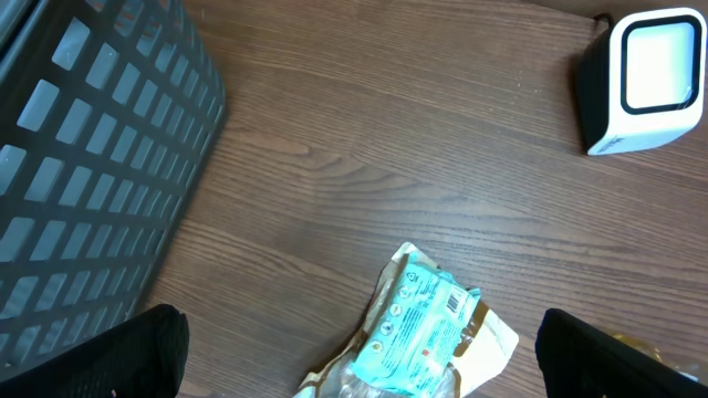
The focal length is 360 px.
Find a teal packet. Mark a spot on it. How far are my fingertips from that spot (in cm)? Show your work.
Where the fingertips would meet: at (351, 327), depth: about 9.5 cm
Teal packet: at (402, 360), depth: about 33.1 cm
Forward = object depth - fingertip depth = 33.1 - 9.5 = 23.6 cm
Right of the fingertips: about 4.4 cm
Down from the fingertips: about 11.5 cm
Distance = sqrt(forward^2 + right^2 + down^2) = sqrt(23.6^2 + 4.4^2 + 11.5^2) = 26.6 cm
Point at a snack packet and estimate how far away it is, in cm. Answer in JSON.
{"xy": [434, 343], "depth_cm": 33.2}
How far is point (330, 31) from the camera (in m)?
0.438
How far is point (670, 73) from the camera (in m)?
0.333
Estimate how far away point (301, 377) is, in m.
0.379
